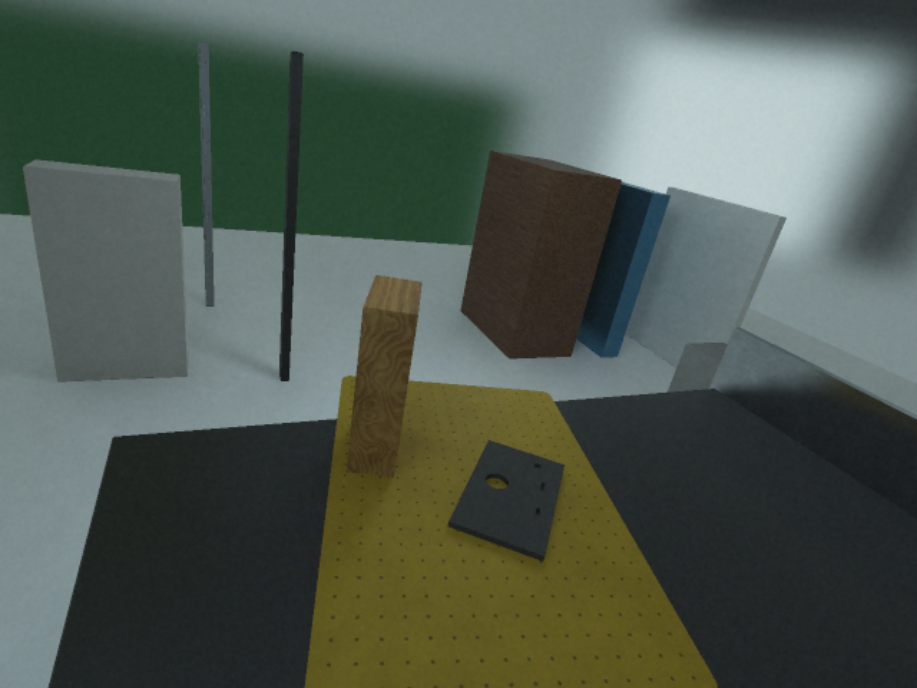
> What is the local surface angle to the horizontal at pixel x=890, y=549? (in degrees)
0 deg
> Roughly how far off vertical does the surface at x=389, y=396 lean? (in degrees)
0 deg
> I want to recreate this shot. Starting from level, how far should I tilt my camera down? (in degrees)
24 deg
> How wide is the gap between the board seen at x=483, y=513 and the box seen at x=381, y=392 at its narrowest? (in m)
0.098 m
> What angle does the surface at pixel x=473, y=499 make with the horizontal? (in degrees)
0 deg
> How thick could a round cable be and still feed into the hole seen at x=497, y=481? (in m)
0.034 m
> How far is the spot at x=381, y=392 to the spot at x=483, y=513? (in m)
0.208 m
